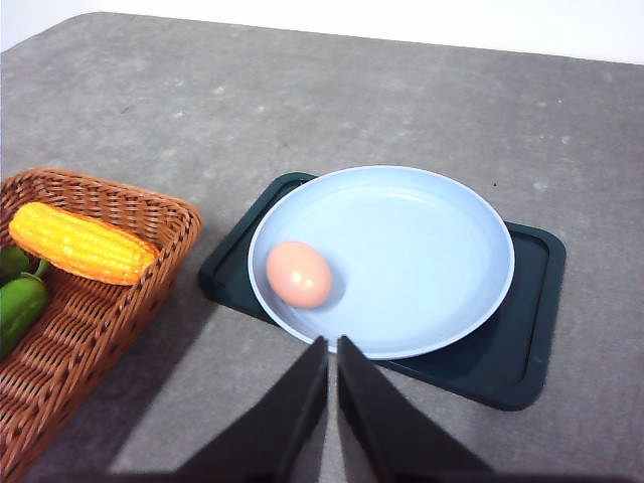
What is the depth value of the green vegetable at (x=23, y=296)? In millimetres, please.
326 millimetres

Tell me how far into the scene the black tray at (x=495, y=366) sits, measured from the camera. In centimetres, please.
30.3 centimetres

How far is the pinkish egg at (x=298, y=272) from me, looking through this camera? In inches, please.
12.6 inches

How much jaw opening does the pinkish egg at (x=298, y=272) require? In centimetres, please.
5.4 centimetres

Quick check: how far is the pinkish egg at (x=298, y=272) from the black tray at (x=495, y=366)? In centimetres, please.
14.7 centimetres

